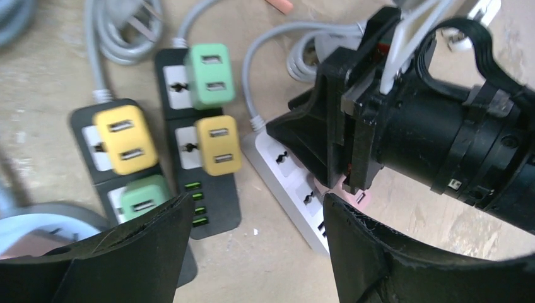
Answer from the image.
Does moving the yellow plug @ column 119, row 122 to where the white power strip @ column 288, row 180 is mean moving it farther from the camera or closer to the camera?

farther

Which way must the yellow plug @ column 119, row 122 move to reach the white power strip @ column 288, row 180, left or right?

right

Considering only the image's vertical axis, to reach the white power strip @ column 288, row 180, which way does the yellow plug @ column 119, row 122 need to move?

down

